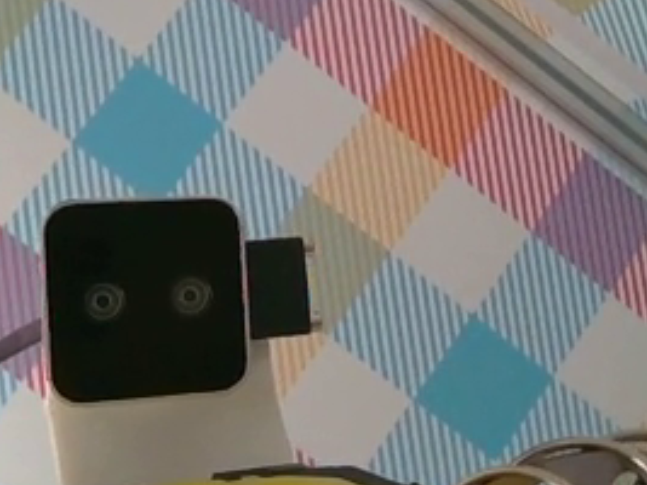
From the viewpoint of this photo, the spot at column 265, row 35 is 793 mm away.
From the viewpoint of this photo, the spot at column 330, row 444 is 777 mm away.
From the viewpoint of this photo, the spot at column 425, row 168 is 807 mm away.
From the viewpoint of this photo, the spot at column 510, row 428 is 802 mm away.
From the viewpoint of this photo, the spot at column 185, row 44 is 782 mm away.
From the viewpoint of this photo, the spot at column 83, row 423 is 192 mm away.
